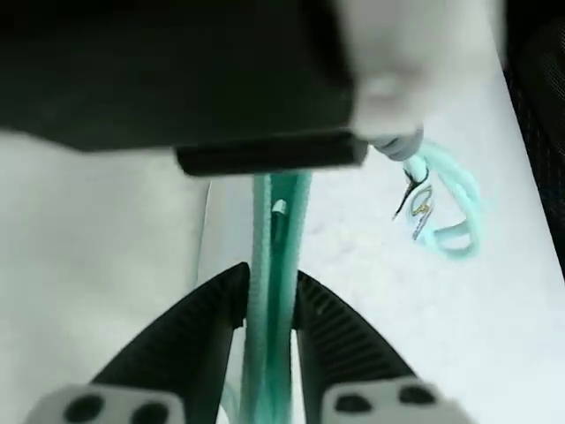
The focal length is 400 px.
camera to the table near x=441, y=208 distance pls
Give it in cm. Leave out the unit.
Answer: 38.9
Which of the point at x=111, y=285 or the point at x=460, y=365 is the shorter distance from the camera?
Answer: point at x=111, y=285
Which is farther away in this picture, the point at x=497, y=291 or the point at x=126, y=189?
Answer: point at x=497, y=291
Guess how far the point at x=177, y=383 is from the lens. Give it in cm. Leave out the unit.
Answer: 8.3
